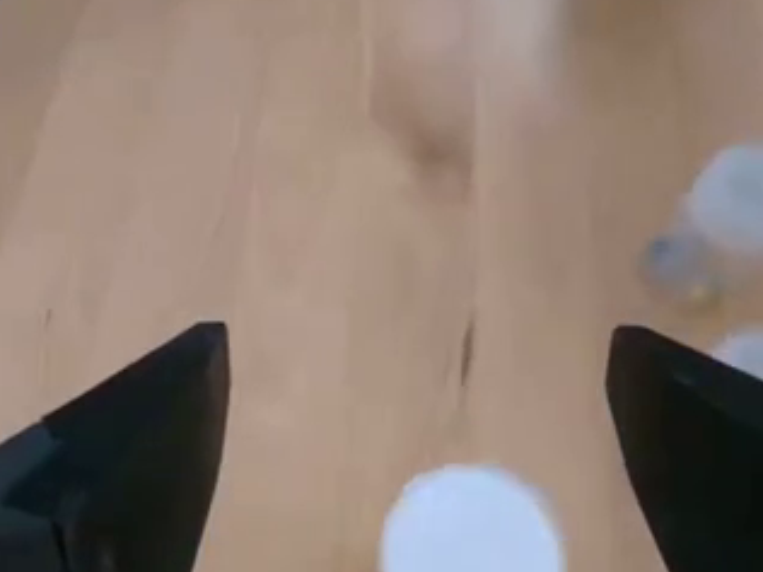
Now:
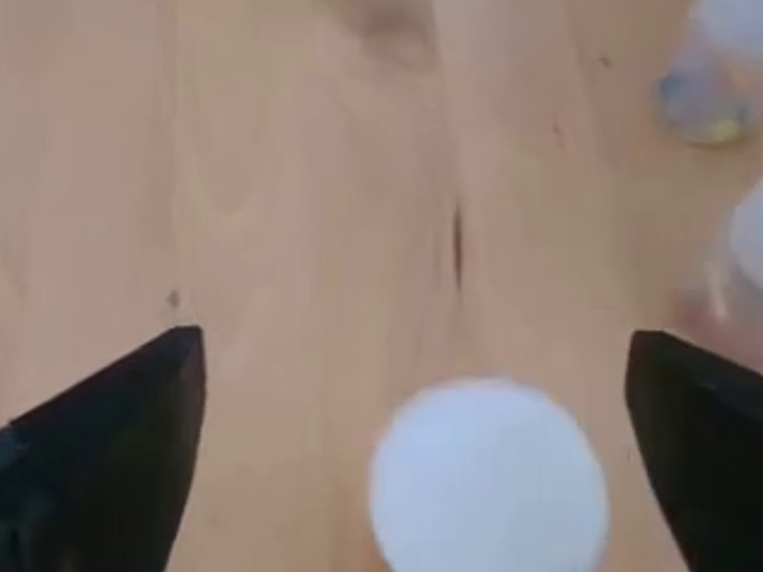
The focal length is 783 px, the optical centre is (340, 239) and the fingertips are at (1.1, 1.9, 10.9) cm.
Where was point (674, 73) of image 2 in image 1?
[664, 242]
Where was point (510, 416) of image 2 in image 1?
[497, 497]
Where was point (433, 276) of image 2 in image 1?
[441, 377]
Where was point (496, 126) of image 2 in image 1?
[512, 260]
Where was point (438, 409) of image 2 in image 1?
[442, 486]
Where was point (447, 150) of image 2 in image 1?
[470, 273]
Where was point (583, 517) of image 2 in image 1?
out of view
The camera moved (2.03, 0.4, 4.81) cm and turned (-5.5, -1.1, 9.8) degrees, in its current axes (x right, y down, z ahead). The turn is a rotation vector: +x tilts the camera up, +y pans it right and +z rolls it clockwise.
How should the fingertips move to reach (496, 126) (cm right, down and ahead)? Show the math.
In image 1: (512, 260)
Lens distortion: small
Without the rotation = (512, 260) rotated by (5.5, 1.1, -9.8) degrees = (523, 154)
Disparity in y = 154 - 126 = 28 px
Pixels from centre = 154 - 239 = -85 px
Depth = (focal length × move down - pixels from centre × move ahead) / disparity = (783 × 0.4 - (-85) × 4.81) / 28 = (313.2 - (-408.85)) / 28 = 722.05 / 28 = 25.8 cm
Right of the camera = (x - centre x) × depth / focal length = (496 - 340) × 25.8 / 783 = 5.1 cm
Down from the camera = (y - centre y) × depth / focal length = (126 - 239) × 25.8 / 783 = -3.7 cm
From the fingertips = (right, down, depth) - fingertips = (5.1, -3.7, 25.8) - (1.1, 1.9, 10.9) = (4.0, -5.6, 14.9) cm
Would the fingertips close on that exact spot? no
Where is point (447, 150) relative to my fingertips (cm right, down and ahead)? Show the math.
In image 1: (470, 273)
Lens distortion: small
Without the rotation = (470, 273) rotated by (5.5, 1.1, -9.8) degrees = (483, 174)
Disparity in x = 483 - 447 = 36 px
Pixels from centre = 483 - 340 = 143 px
Depth = (focal length × move right - pixels from centre × move ahead) / disparity = (783 × 2.03 - 143 × 4.81) / 36 = (1589.49 - 687.83) / 36 = 901.66 / 36 = 25.0 cm
Right of the camera = (x - centre x) × depth / focal length = (447 - 340) × 25.0 / 783 = 3.4 cm
Down from the camera = (y - centre y) × depth / focal length = (150 - 239) × 25.0 / 783 = -2.8 cm
From the fingertips = (right, down, depth) - fingertips = (3.4, -2.8, 25.0) - (1.1, 1.9, 10.9) = (2.3, -4.7, 14.1) cm
Would the fingertips close on that exact spot? no
